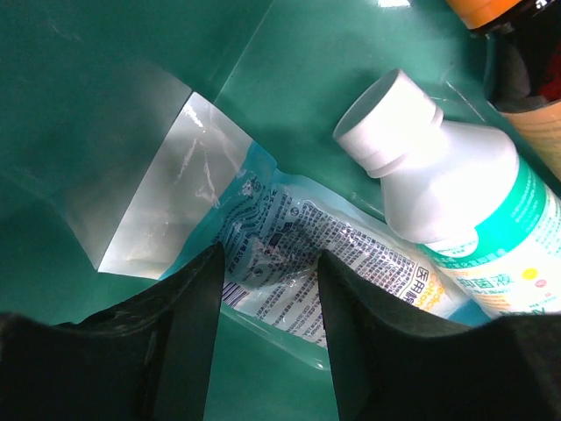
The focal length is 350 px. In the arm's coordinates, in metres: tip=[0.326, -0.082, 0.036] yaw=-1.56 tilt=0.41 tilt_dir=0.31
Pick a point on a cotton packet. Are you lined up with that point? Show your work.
Cotton packet: at (298, 250)
Where the gripper would land: (269, 256)
Error right in the image ≈ 0.012 m
Error up in the image ≈ 0.004 m
Image right, in the arm's axes = (cos(yaw), sin(yaw)) = (cos(-1.56), sin(-1.56)) = (0.011, -1.000)
Image up, in the arm's axes = (-sin(yaw), cos(yaw)) = (1.000, 0.011)
Move = error right × image right + error up × image up = 0.012 × (0.011, -1.000) + 0.004 × (1.000, 0.011) = (0.004, -0.012) m
Target = tip + move = (0.326, -0.082) + (0.004, -0.012) = (0.330, -0.094) m
Distance to move = √(0.004² + (-0.012)²) = 0.013 m
Lined up (within 0.02 m)? 0.013 < 0.02, so yes
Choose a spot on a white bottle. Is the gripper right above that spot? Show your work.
White bottle: at (456, 197)
Where the gripper would land: (269, 256)
Error right in the image ≈ 0.059 m
Error up in the image ≈ 0.043 m
Image right, in the arm's axes = (cos(yaw), sin(yaw)) = (cos(-1.56), sin(-1.56)) = (0.011, -1.000)
Image up, in the arm's axes = (-sin(yaw), cos(yaw)) = (1.000, 0.011)
Move = error right × image right + error up × image up = 0.059 × (0.011, -1.000) + 0.043 × (1.000, 0.011) = (0.044, -0.059) m
Target = tip + move = (0.326, -0.082) + (0.044, -0.059) = (0.370, -0.141) m
Distance to move = √(0.044² + (-0.059)²) = 0.074 m
Lined up (within 0.02 m)? 0.074 ≥ 0.02, so no
